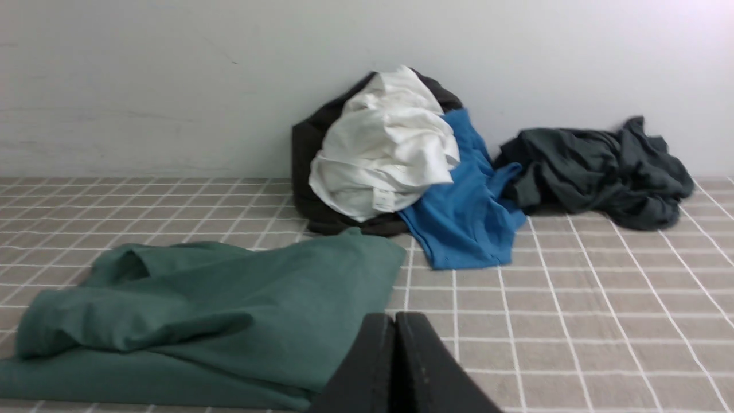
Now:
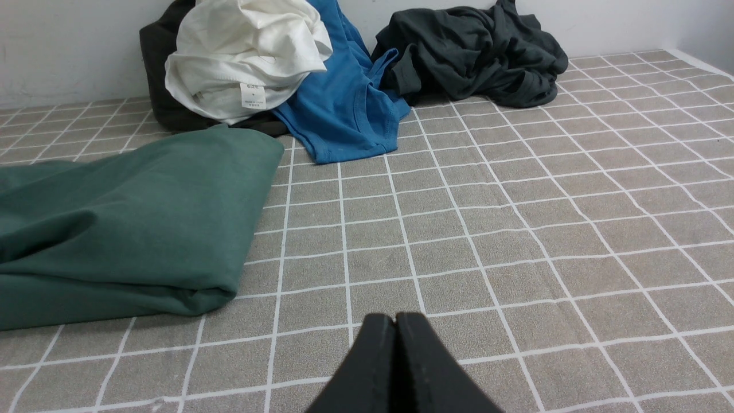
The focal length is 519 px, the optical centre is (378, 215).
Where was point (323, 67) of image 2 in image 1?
[450, 180]
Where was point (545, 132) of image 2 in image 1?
[664, 262]
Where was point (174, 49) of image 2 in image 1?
[320, 148]
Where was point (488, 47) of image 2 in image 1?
[613, 171]
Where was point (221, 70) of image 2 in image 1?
[359, 175]
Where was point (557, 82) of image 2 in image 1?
[681, 206]
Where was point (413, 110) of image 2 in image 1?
[528, 220]
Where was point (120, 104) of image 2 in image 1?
[264, 183]
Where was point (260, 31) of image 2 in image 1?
[398, 144]
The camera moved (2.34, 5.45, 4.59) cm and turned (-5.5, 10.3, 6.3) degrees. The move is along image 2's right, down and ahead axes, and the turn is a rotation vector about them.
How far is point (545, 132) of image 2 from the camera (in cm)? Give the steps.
Same point in image 1: (664, 262)
Lens distortion: small
With the camera's turn undone = (664, 262) rotated by (5.5, -10.3, -6.3) degrees = (553, 186)
Shift in y = 186 − 132 = 54 px
Pixels from centre = 186 − 215 = -29 px
Depth = (focal length × move down − pixels from centre × move ahead) ÷ shift = (519 × 5.45 − (-29) × 4.59) ÷ 54 = (2828.55 − (-133.11)) ÷ 54 = 2961.66 ÷ 54 = 54.8 cm
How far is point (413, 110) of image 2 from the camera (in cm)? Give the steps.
Same point in image 1: (528, 220)
Lens distortion: small
With the camera's turn undone = (528, 220) rotated by (5.5, -10.3, -6.3) degrees = (428, 160)
Shift in y = 160 − 110 = 50 px
Pixels from centre = 160 − 215 = -55 px
Depth = (focal length × move down − pixels from centre × move ahead) ÷ shift = (519 × 5.45 − (-55) × 4.59) ÷ 50 = (2828.55 − (-252.45)) ÷ 50 = 3081 ÷ 50 = 61.6 cm
